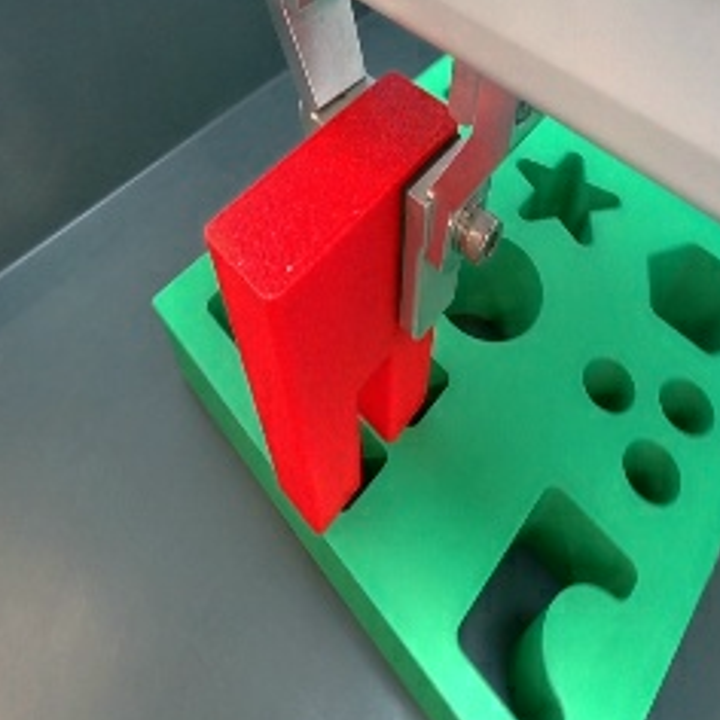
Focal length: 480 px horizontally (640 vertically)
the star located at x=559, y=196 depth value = 28.3 centimeters
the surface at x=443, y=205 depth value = 11.2 centimeters
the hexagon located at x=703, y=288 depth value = 24.7 centimeters
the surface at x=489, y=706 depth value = 15.2 centimeters
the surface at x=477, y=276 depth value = 26.2 centimeters
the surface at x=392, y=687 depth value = 19.9 centimeters
